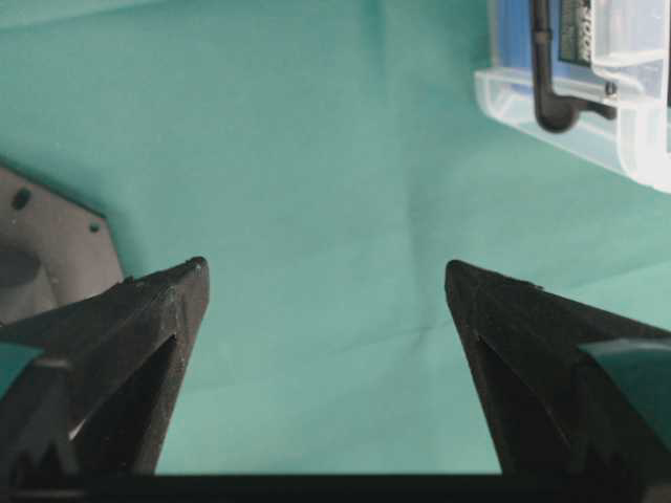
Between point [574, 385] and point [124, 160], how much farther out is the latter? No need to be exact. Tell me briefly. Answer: Estimated 0.29 m.
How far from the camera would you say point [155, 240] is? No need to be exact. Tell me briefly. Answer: 0.40 m, roughly.
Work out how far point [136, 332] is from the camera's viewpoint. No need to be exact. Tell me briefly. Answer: Maybe 0.12 m.
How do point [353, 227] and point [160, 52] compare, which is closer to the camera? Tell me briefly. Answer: Point [160, 52] sits closer.
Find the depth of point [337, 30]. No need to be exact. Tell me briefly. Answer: I'd say 0.39 m.
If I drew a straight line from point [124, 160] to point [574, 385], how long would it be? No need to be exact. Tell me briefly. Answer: Close to 0.33 m.
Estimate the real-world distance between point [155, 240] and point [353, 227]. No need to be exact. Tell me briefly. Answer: That's roughly 0.12 m.
